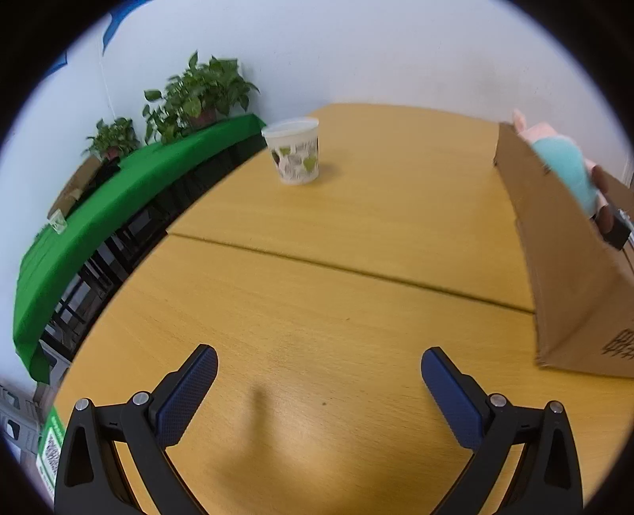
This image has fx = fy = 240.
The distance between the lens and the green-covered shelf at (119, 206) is 47.9 centimetres.
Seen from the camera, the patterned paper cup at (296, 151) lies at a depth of 24.1 centimetres.
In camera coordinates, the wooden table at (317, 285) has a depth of 17.6 centimetres.
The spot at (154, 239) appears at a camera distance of 73.7 centimetres.
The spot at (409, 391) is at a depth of 11.7 centimetres.
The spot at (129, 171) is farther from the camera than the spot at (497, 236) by 46.3 centimetres.
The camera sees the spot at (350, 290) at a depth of 16.9 centimetres.
